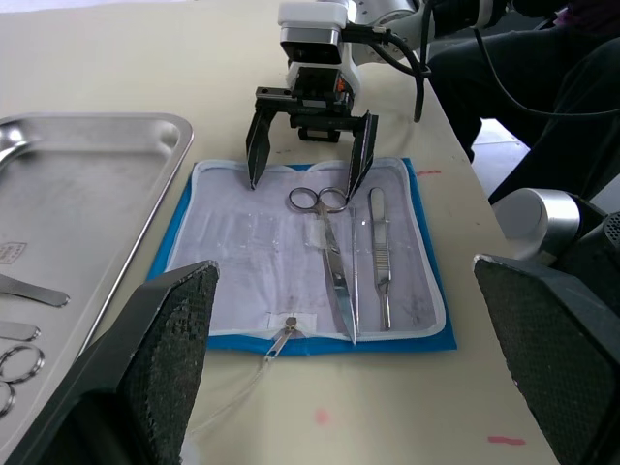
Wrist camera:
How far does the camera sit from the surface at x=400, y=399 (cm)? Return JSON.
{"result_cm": 17.7}
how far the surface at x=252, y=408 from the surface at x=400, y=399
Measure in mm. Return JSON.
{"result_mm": 70}
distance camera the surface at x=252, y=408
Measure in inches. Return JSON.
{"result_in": 7.1}
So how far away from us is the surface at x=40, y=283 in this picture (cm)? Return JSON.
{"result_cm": 25.1}
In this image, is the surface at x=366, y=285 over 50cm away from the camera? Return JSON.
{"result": false}
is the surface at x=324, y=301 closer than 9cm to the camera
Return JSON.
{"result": false}
